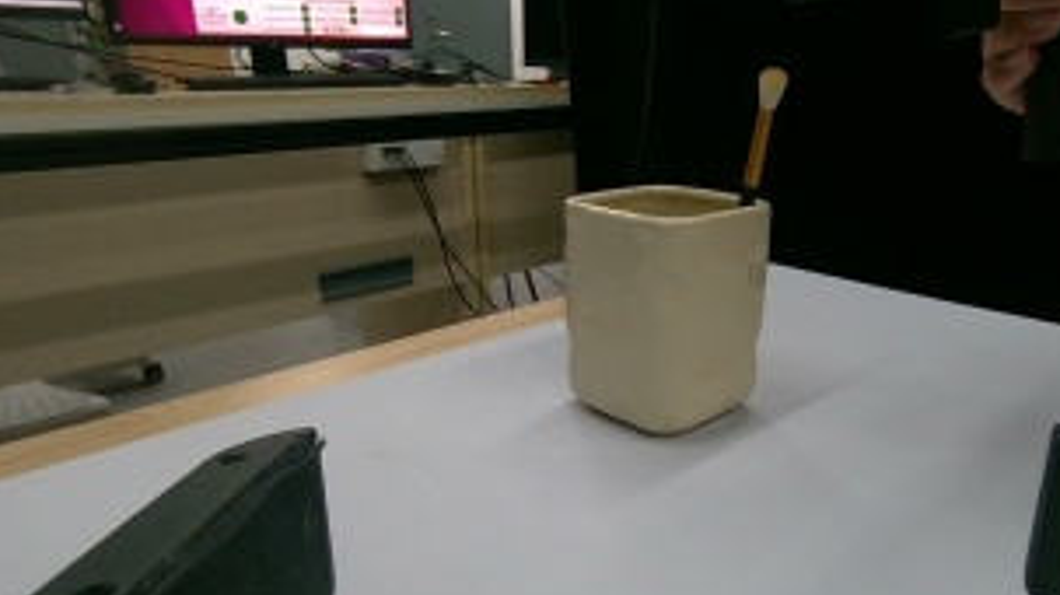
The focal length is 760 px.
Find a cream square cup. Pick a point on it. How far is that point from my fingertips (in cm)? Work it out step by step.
Where the fingertips would meet: at (660, 463), depth: about 11.4 cm
Cream square cup: at (669, 246), depth: about 33.0 cm
Forward = object depth - fingertip depth = 33.0 - 11.4 = 21.6 cm
Right of the fingertips: about 2.3 cm
Down from the fingertips: about -8.0 cm
Distance = sqrt(forward^2 + right^2 + down^2) = sqrt(21.6^2 + 2.3^2 + (-8.0)^2) = 23.1 cm
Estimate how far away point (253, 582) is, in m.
0.079
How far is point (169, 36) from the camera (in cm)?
146.7
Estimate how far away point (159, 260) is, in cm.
128.1
